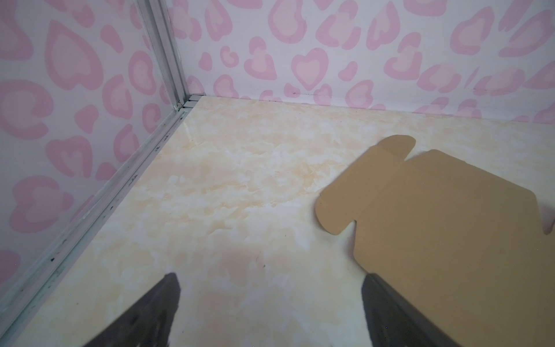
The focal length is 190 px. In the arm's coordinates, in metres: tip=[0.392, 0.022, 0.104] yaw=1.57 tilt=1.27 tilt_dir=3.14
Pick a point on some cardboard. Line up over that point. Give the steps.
Cardboard: at (451, 237)
Spot straight below the gripper: (266, 329)
Offset right in the image ≈ 0.206 m
Offset up in the image ≈ 0.075 m
Image right, in the arm's axes = (cos(yaw), sin(yaw)) = (cos(1.57), sin(1.57)) = (0.001, 1.000)
Image up, in the arm's axes = (-sin(yaw), cos(yaw)) = (-1.000, 0.001)
Move = offset right × image right + offset up × image up = 0.206 × (0.001, 1.000) + 0.075 × (-1.000, 0.001) = (-0.075, 0.206) m
Goal = tip + move = (0.392, 0.022) + (-0.075, 0.206) = (0.317, 0.228) m
Distance to move = √((-0.075)² + 0.206²) = 0.219 m
Already lined up (within 0.02 m)? 0.219 ≥ 0.02, so no
